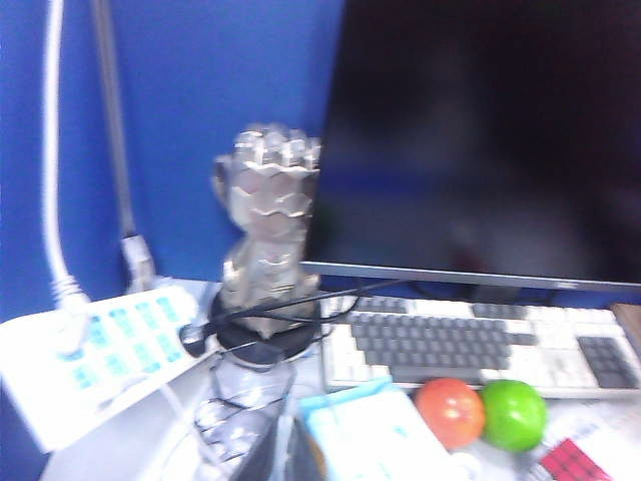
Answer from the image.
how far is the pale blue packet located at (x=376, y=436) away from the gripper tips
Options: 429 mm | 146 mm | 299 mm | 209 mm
429 mm
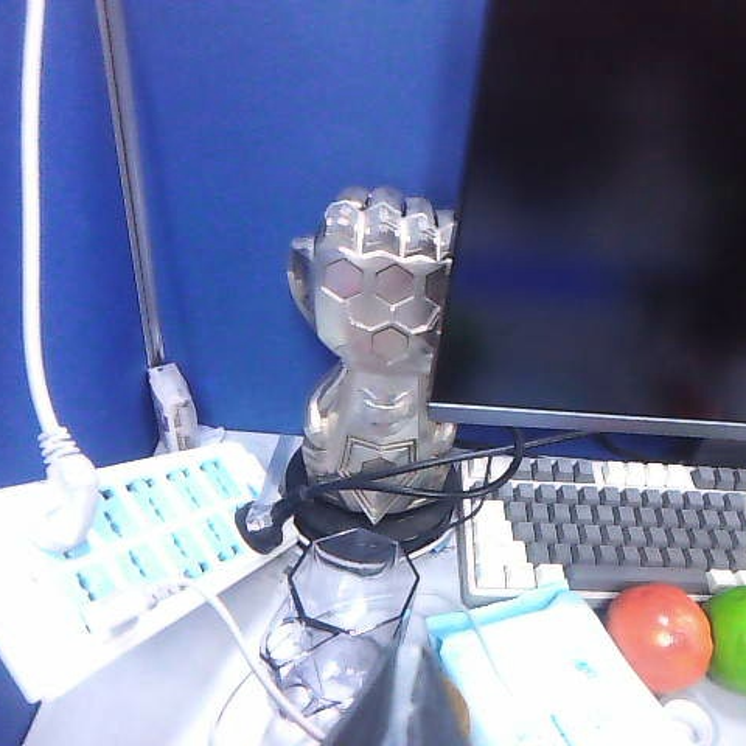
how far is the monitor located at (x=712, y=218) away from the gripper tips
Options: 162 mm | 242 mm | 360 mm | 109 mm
360 mm
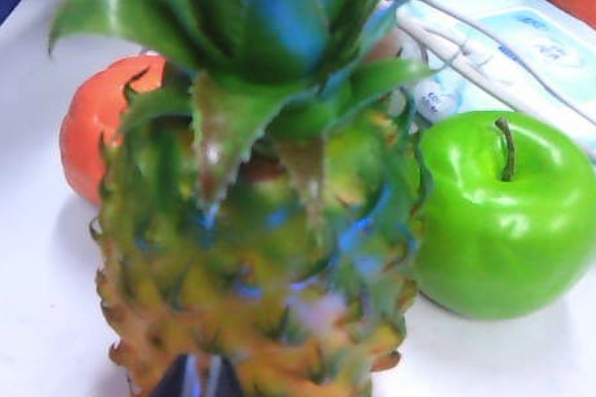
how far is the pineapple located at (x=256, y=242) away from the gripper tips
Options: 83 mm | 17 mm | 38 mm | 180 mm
38 mm
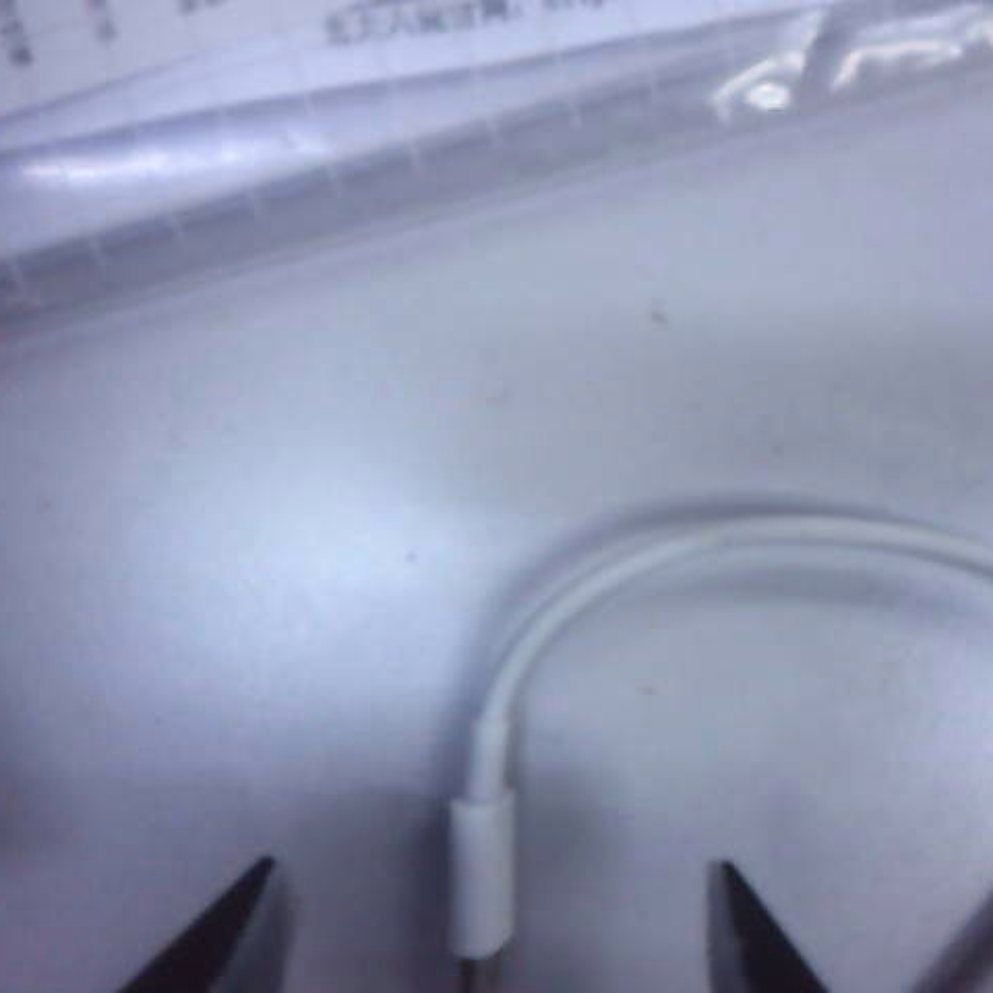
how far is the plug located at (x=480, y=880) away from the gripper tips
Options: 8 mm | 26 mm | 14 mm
26 mm
